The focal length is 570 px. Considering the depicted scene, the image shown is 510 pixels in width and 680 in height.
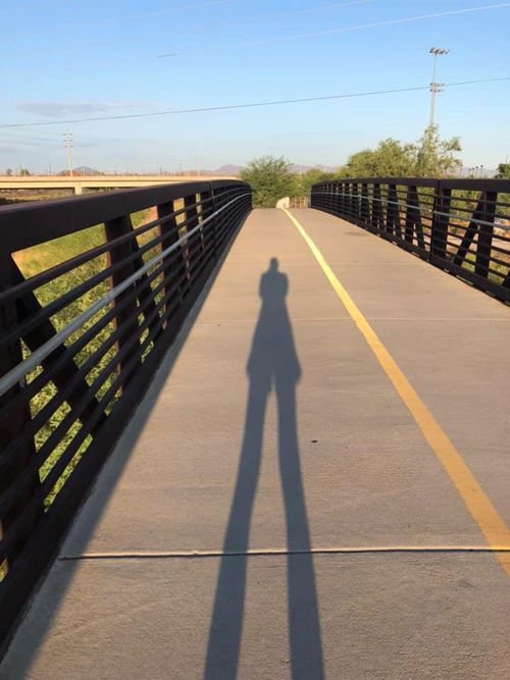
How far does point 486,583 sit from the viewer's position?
246 centimetres

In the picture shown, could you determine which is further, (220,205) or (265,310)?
(220,205)

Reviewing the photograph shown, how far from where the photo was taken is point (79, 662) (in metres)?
2.09

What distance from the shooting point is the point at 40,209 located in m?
2.72

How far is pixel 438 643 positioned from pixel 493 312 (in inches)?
219

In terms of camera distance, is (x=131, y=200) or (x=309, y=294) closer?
(x=131, y=200)

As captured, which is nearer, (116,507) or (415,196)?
(116,507)

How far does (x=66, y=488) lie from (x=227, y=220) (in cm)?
1298

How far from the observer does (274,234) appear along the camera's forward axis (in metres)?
16.1

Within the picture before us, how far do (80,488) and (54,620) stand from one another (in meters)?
0.86

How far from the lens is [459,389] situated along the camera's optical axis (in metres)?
4.53

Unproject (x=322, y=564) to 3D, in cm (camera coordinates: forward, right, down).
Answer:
(259, 31, 101)

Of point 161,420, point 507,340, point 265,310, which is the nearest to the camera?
point 161,420

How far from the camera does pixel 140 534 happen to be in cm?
281

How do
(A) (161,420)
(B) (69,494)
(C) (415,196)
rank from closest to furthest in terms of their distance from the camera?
(B) (69,494) → (A) (161,420) → (C) (415,196)

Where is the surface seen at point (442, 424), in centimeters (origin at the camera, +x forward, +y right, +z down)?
(394, 129, 58)

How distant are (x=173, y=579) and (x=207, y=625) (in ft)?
1.01

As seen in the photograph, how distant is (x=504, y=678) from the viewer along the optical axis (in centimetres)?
200

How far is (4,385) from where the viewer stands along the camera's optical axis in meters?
2.11

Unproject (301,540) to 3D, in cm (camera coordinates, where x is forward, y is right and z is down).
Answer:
(275, 22, 96)

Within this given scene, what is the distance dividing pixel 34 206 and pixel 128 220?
1.60 metres

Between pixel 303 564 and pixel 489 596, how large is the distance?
0.78 m

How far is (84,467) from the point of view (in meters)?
3.14
